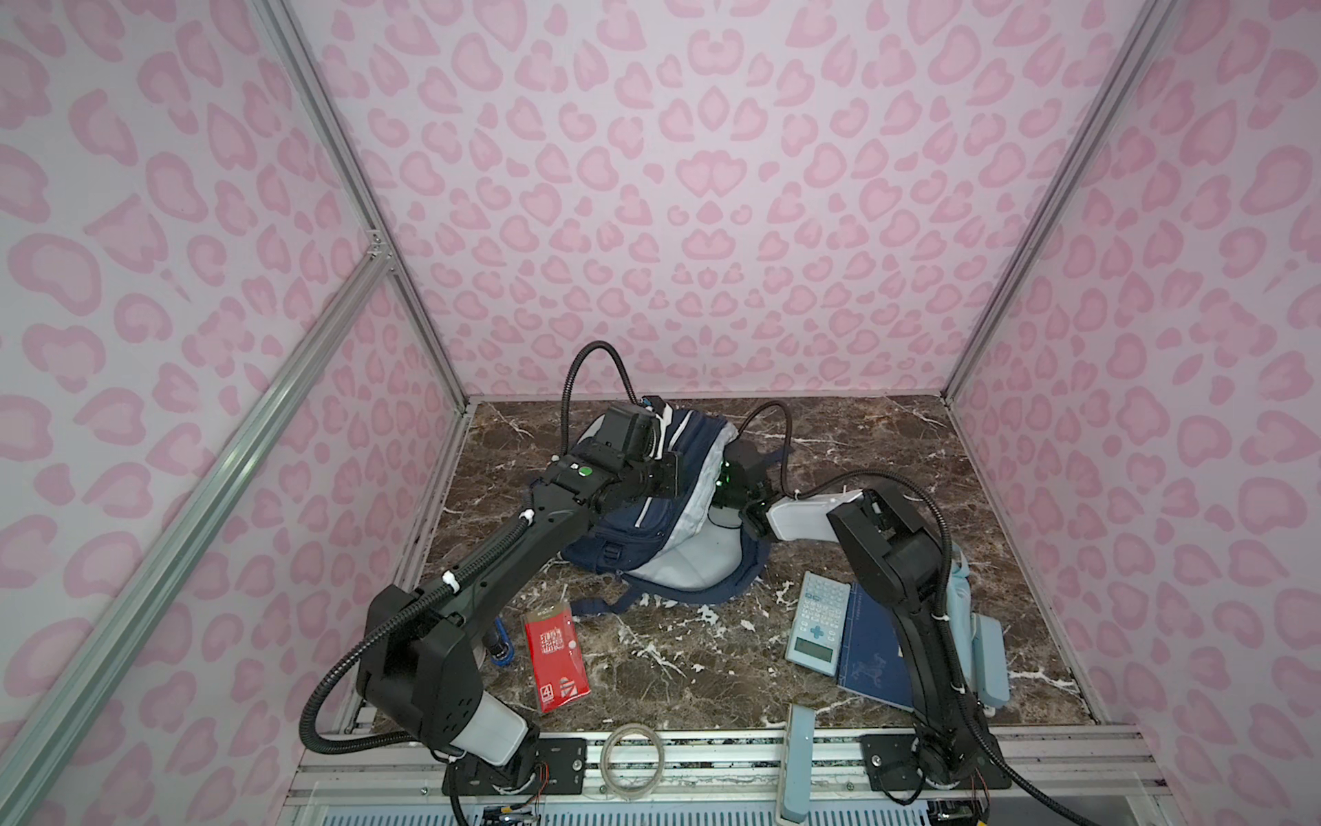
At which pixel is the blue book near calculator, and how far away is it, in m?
(872, 662), 0.834 m
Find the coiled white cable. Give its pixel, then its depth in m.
(625, 727), 0.765 m
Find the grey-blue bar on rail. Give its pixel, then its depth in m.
(800, 752), 0.751 m
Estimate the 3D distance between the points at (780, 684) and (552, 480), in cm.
52.2
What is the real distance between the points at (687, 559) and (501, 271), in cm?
66.7
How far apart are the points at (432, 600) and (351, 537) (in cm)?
57.2
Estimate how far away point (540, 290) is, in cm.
105.1
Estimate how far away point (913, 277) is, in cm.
104.0
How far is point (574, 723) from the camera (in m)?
0.788
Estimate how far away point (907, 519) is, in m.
0.609
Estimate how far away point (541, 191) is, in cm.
90.8
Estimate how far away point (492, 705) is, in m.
0.567
